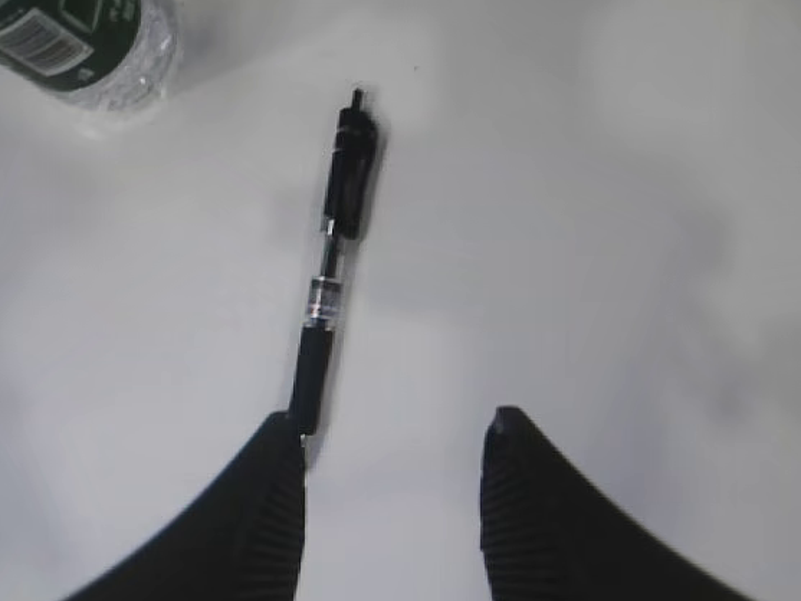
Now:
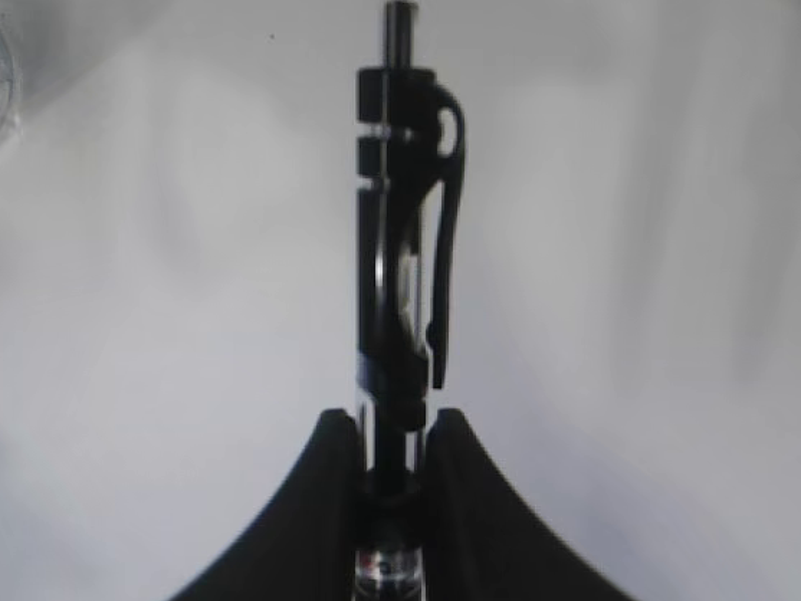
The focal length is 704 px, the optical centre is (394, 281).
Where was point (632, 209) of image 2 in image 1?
[732, 302]
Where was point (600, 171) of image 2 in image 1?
[705, 257]
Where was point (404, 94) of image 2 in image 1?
moved
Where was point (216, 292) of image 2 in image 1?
[289, 289]
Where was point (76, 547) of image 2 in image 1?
[63, 520]
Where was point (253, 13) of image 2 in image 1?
[402, 46]
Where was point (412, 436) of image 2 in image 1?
moved
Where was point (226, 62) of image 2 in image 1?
[365, 82]
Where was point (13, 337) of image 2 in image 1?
[84, 288]
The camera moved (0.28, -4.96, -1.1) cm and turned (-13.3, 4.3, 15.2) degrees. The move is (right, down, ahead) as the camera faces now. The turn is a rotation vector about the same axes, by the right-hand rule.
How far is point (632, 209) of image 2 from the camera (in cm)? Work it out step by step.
Match in image 1: (732, 302)
Lens distortion: small
With the camera's turn undone = (732, 302) rotated by (13.3, -4.3, -15.2) degrees = (652, 57)
Parallax in y = 57 - 209 = -152 px
Pixels from centre = 57 - 281 = -224 px
Depth = (focal length · move down - pixels from centre · move ahead) / parallax = (704 · (-4.96) - (-224) · (-1.1)) / (-152) = (-3491.84 - 246.4) / (-152) = -3738.24 / (-152) = 24.6 cm
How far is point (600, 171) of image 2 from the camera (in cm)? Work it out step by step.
Match in image 1: (705, 257)
Lens distortion: small
With the camera's turn undone = (705, 257) rotated by (13.3, -4.3, -15.2) degrees = (618, 17)
Parallax in y = 17 - 171 = -154 px
Pixels from centre = 17 - 281 = -264 px
Depth = (focal length · move down - pixels from centre · move ahead) / parallax = (704 · (-4.96) - (-264) · (-1.1)) / (-154) = (-3491.84 - 290.4) / (-154) = -3782.24 / (-154) = 24.6 cm
